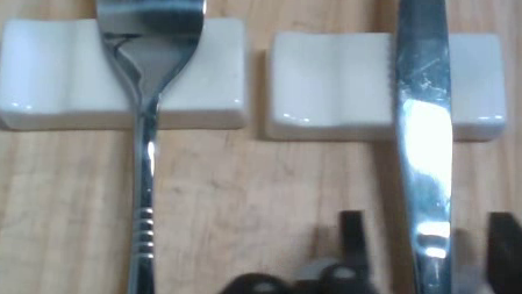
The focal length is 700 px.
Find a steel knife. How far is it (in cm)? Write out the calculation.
Location: (424, 87)
Endpoints: (395, 127), (451, 125)
Size in the image = √((451 - 395)² + (127 - 125)²) = 56 px
True size ≈ 1.7 cm
Distance = focal length × true size / size in the image = 700 × 1.7 / 56 = 21.2 cm
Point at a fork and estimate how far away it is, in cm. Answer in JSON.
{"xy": [149, 30], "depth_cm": 20.8}
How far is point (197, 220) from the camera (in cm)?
22.0
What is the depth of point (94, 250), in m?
0.216
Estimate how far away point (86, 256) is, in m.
0.215
